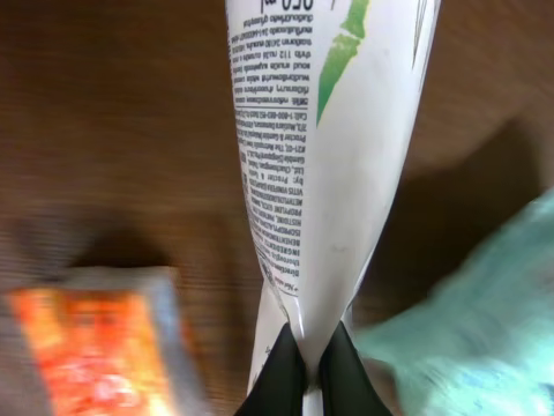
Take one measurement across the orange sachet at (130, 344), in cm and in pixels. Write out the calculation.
True size: about 5.4 cm
Endpoints: (37, 369), (182, 331)
Apparent size = sqrt((182 - 37)^2 + (369 - 331)^2) = 150 px
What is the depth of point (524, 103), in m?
0.118
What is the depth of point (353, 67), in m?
0.069
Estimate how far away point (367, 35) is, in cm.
6.8
